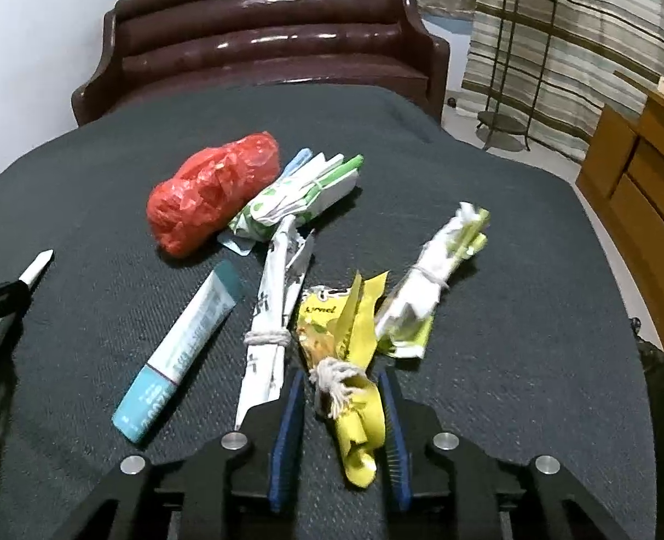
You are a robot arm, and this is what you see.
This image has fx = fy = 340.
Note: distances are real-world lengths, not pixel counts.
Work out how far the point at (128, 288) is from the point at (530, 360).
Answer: 19.9 cm
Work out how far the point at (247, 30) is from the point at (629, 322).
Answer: 202.8 cm
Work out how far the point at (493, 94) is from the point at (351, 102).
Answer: 164.5 cm
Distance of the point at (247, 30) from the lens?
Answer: 149.4 cm
